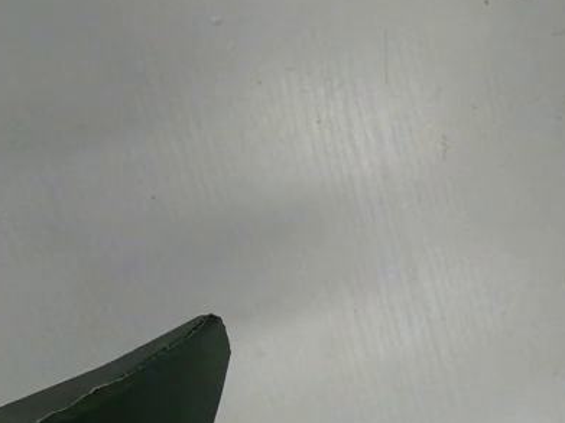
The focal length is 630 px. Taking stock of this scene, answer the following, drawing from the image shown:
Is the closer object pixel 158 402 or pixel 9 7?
pixel 158 402

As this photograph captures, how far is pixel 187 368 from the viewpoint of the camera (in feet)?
0.42

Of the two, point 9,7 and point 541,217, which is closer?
point 9,7

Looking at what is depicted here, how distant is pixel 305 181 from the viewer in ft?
1.01

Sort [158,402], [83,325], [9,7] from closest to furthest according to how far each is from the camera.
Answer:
1. [158,402]
2. [9,7]
3. [83,325]

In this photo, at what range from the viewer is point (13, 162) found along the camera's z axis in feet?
0.96

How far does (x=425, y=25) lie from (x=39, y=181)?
187mm

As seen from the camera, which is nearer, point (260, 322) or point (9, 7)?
point (9, 7)

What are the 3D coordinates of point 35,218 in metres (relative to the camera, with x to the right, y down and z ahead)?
(-0.103, 0.004, 0.297)

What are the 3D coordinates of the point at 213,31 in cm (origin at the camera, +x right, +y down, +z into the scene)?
(-2.8, -7.9, 29.3)

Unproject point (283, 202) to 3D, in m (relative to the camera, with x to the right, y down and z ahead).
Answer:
(0.002, -0.004, 0.307)

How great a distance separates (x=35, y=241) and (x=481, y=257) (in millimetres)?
212

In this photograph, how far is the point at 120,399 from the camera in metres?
0.10

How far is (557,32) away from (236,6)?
16.1 cm

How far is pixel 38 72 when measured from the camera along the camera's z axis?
0.29 m

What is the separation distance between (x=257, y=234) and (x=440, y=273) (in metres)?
0.10

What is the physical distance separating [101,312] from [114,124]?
0.278ft

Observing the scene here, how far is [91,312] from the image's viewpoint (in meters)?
0.31

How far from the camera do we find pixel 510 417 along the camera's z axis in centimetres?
34.1

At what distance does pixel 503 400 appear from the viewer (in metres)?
0.34

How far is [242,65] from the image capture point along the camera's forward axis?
0.30 meters

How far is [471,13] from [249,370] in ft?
0.68

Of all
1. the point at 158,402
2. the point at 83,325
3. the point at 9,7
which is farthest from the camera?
the point at 83,325
